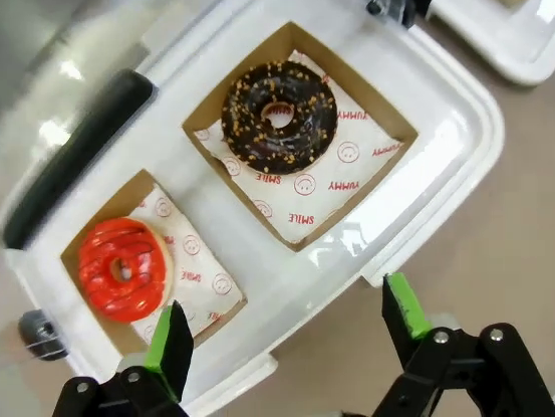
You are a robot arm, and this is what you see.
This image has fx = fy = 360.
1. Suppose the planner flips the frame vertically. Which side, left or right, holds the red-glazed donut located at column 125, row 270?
left
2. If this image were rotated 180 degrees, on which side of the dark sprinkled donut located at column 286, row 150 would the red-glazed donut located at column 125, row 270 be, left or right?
right
